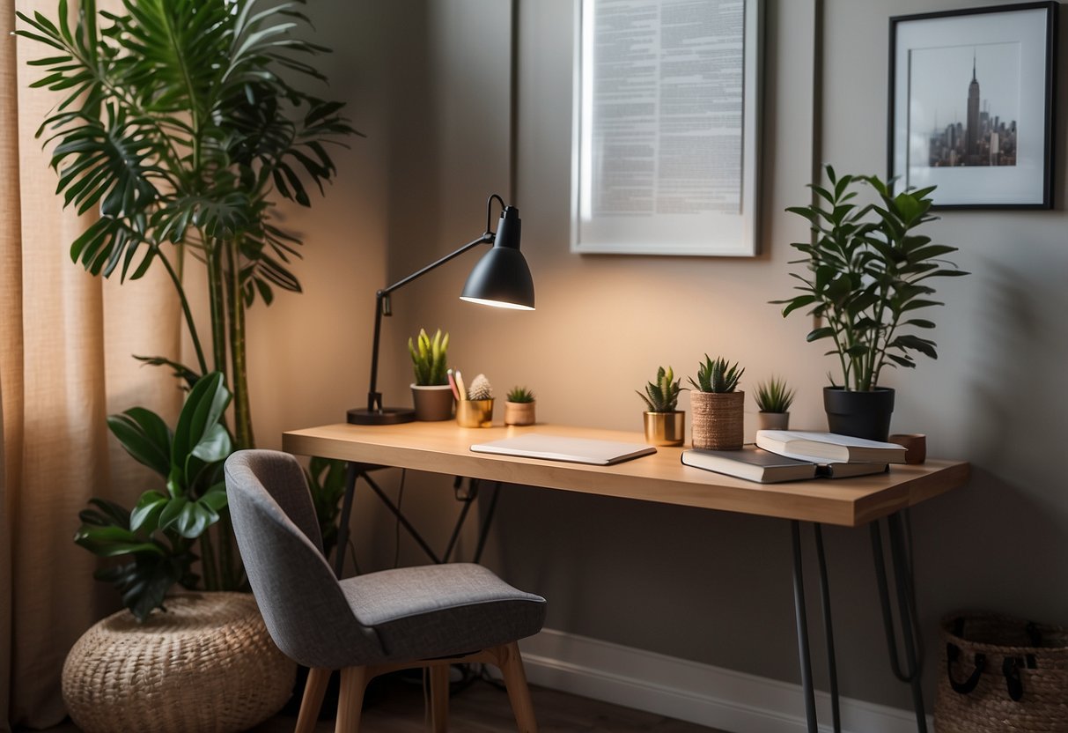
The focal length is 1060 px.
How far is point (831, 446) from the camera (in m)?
2.027
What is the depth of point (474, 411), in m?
2.695
